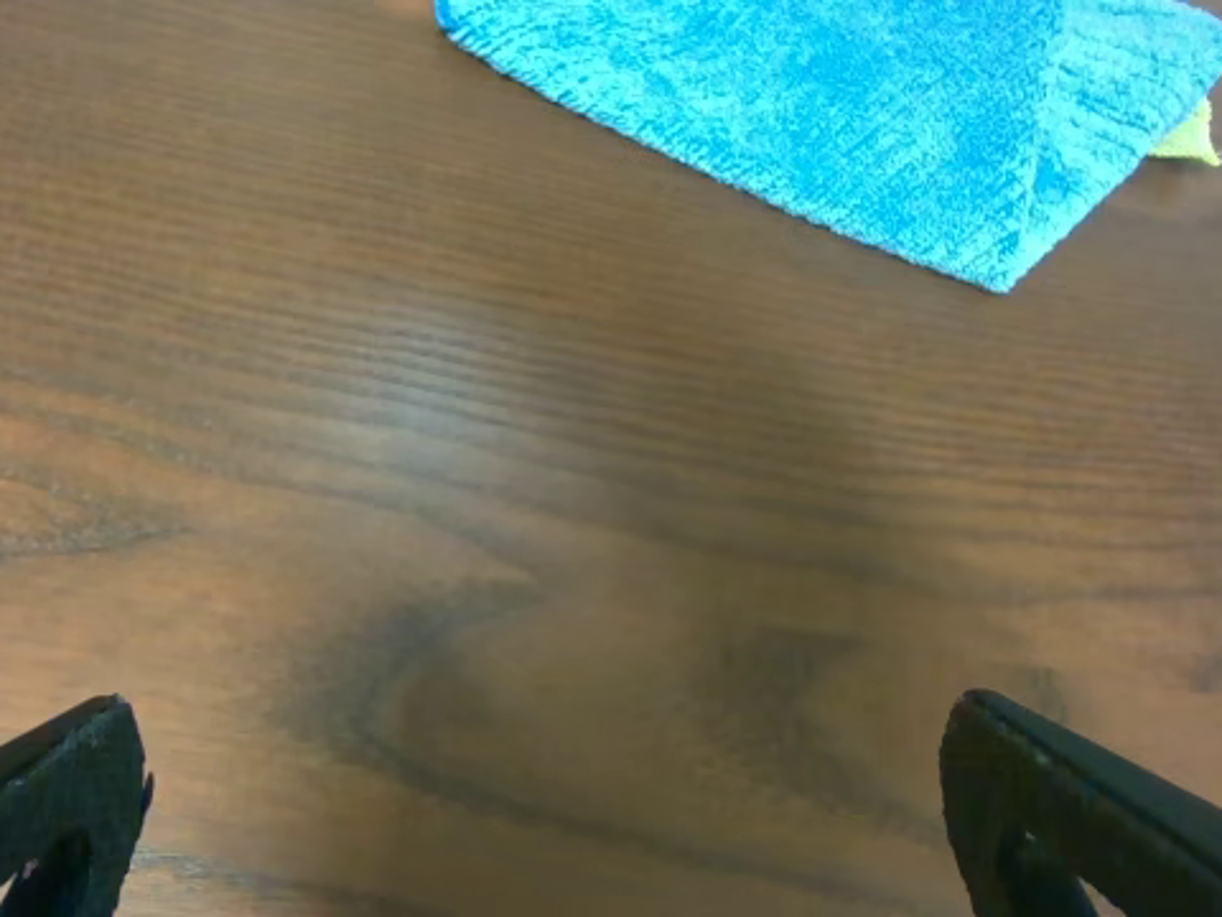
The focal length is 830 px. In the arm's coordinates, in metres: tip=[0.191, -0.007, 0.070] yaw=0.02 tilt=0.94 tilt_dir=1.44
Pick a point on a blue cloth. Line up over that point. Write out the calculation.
Blue cloth: at (935, 123)
Going straight down, the gripper lands at: (449, 818)
Gap right in the image: about 0.148 m
Gap up in the image: about 0.211 m
Image right, in the arm's axes = (cos(yaw), sin(yaw)) = (cos(0.02), sin(0.02)) = (1.000, 0.020)
Image up, in the arm's axes = (-sin(yaw), cos(yaw)) = (-0.020, 1.000)
Move = gap right * image right + gap up * image up = 0.148 * (1.000, 0.020) + 0.211 * (-0.020, 1.000) = (0.144, 0.214) m
Target = tip + move = (0.191, -0.007) + (0.144, 0.214) = (0.335, 0.207) m
Length of the move = sqrt(0.144^2 + 0.214^2) = 0.258 m
Lined up before the move (within 0.02 m)? 0.258 >= 0.02, so no
